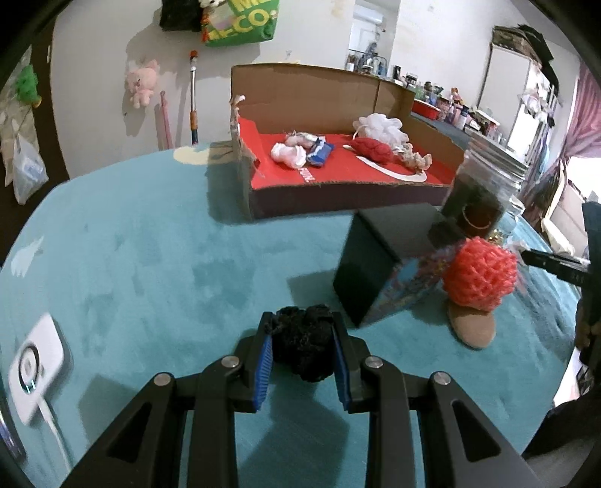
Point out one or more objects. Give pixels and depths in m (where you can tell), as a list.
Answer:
- red foam net sleeve (480, 280)
- white mesh bath puff (381, 127)
- blue packet (319, 151): 0.292 m
- red floor (338, 169): 0.293 m
- red knitted ball (373, 149): 0.322 m
- teal plush cover (150, 262): 0.161 m

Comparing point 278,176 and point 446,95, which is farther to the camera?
point 446,95

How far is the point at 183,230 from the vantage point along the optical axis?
190 millimetres

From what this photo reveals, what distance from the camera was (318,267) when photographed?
0.579 ft

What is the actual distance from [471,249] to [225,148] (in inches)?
14.01

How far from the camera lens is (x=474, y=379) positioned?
118mm

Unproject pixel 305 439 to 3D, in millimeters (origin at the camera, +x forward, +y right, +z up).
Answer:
(95, 2, -94)

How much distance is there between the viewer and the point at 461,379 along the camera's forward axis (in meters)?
0.119

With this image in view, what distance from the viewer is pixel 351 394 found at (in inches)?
2.57

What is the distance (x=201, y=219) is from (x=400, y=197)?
210 mm

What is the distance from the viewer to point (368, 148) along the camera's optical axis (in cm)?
32.6

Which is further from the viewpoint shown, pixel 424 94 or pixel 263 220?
pixel 424 94

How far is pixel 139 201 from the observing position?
217 mm

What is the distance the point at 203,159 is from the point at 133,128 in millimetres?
1114

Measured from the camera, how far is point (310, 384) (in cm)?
11.7

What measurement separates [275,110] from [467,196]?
34.7 cm

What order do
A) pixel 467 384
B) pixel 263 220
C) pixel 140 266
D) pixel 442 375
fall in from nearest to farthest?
1. pixel 442 375
2. pixel 467 384
3. pixel 140 266
4. pixel 263 220

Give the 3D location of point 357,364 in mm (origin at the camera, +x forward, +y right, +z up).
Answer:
(78, 21, -39)
